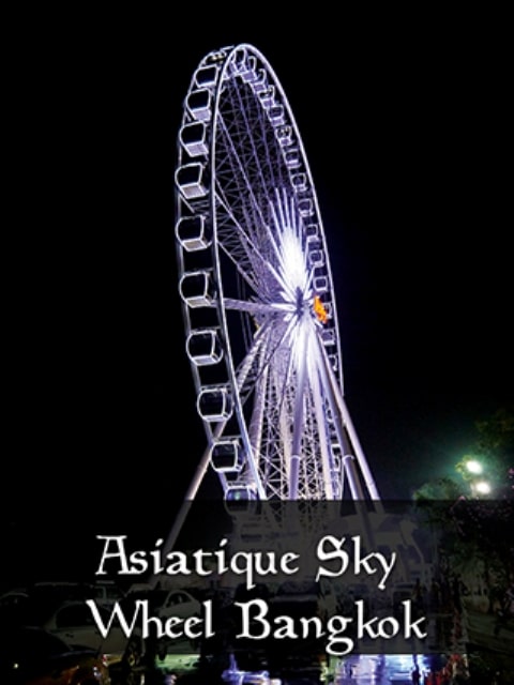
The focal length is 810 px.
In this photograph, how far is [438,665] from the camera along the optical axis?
37.8 feet

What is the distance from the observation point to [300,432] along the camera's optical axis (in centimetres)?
2364

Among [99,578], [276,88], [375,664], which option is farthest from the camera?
[276,88]

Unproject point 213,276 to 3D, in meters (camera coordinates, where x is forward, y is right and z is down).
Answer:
(19.95, -1.07, -1.63)

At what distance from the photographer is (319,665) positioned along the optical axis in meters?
11.8

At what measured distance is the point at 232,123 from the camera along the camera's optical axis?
23344mm

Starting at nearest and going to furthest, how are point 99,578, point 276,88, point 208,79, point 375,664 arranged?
point 375,664 → point 99,578 → point 208,79 → point 276,88

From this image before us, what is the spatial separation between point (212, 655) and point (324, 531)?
571 inches

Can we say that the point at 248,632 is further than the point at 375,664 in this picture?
No

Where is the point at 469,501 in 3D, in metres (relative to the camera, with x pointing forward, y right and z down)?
(23.05, 6.08, 4.55)

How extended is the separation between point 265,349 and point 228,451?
4.95 m

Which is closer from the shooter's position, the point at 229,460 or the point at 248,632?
the point at 248,632

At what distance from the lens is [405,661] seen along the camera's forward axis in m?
12.4

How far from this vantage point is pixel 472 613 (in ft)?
90.4

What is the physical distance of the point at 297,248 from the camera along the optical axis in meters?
26.7

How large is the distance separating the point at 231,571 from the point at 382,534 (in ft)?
65.8

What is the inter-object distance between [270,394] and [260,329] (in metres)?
2.45

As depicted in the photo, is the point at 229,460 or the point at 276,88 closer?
the point at 229,460

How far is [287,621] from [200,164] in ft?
43.2

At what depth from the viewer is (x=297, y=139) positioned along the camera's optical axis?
28.5 m

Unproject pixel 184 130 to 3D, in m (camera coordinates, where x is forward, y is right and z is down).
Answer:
(20.97, -1.88, -5.53)

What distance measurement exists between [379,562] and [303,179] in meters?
19.2

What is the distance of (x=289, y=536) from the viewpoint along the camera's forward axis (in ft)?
71.3
